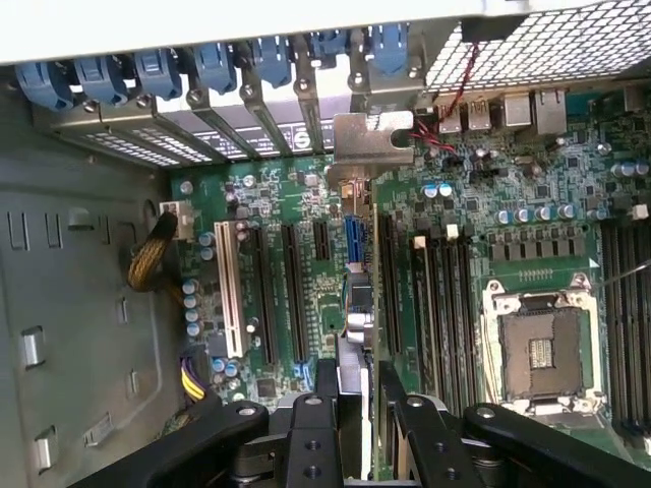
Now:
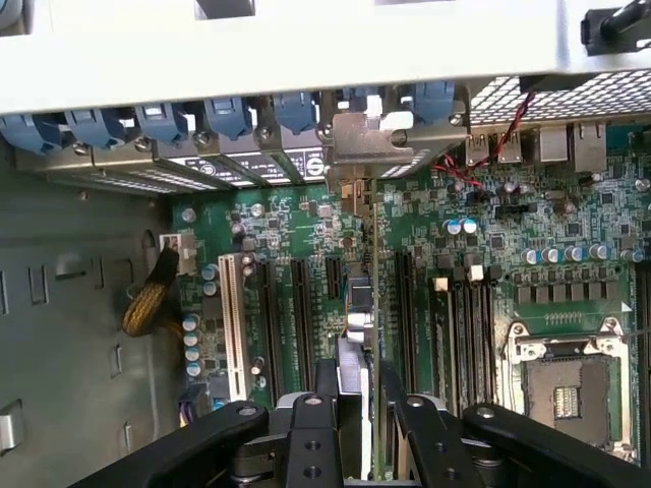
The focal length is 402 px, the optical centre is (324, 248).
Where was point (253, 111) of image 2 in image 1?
[238, 69]
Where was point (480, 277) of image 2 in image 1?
[455, 234]
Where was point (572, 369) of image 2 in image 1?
[545, 322]
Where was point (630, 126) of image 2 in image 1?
[589, 94]
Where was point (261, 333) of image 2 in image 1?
[256, 296]
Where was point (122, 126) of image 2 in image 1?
[125, 86]
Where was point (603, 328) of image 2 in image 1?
[573, 283]
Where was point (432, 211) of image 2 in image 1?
[411, 178]
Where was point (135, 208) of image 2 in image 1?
[137, 178]
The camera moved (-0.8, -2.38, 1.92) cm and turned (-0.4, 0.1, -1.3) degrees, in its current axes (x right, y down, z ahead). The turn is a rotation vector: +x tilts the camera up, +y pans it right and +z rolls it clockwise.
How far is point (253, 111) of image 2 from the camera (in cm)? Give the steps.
Match in image 1: (238, 69)
Lens distortion: small
Without the rotation = (238, 69) rotated by (0.4, -0.1, 1.3) degrees = (241, 64)
Parallax in y = 64 − 111 = -47 px
Pixels from centre = 64 − 248 = -184 px
Depth = (focal length × move down − pixels from centre × move ahead) / parallax = (402 × (-2.38) − (-184) × 1.92) / (-47) = (-956.76 − (-353.28)) / (-47) = -603.48 / (-47) = 12.8 cm
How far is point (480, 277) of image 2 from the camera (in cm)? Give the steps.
Match in image 1: (455, 234)
Lens distortion: small
Without the rotation = (455, 234) rotated by (0.4, -0.1, 1.3) degrees = (455, 234)
Parallax in y = 234 − 277 = -43 px
Pixels from centre = 234 − 248 = -14 px
Depth = (focal length × move down − pixels from centre × move ahead) / parallax = (402 × (-2.38) − (-14) × 1.92) / (-43) = (-956.76 − (-26.88)) / (-43) = -929.88 / (-43) = 21.6 cm
